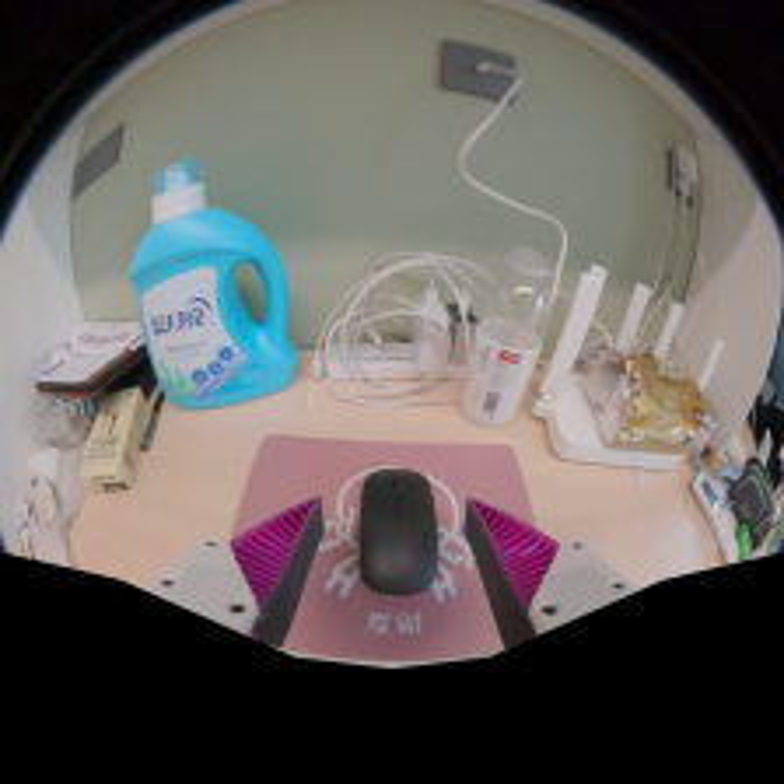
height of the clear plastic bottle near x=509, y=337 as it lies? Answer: 18.0 centimeters
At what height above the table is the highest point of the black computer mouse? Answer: 2.9 centimeters
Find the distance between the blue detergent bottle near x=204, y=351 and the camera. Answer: 27.2 centimeters
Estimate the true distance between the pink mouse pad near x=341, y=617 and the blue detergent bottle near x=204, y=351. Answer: 27.6 centimeters
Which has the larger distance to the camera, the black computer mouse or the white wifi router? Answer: the white wifi router
